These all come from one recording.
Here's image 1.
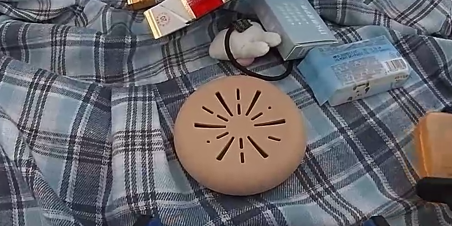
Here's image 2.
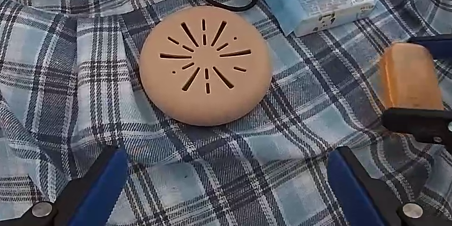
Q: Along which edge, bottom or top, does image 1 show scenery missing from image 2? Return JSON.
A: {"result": "top"}
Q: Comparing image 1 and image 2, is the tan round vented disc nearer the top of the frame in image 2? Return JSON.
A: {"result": "yes"}
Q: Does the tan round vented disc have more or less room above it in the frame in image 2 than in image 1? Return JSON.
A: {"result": "less"}
